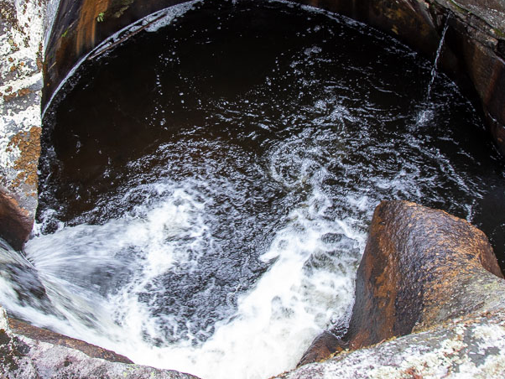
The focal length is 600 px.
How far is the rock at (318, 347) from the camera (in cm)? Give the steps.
Edges: (296, 367), (342, 341)
Physical size ≈ 35.8 cm
Size in pixels = √((342 − 296)² + (367 − 341)²) = 53 px
Depth = focal length × physical size ÷ size in pixels = 600 × 35.8 ÷ 53 = 405.3 cm
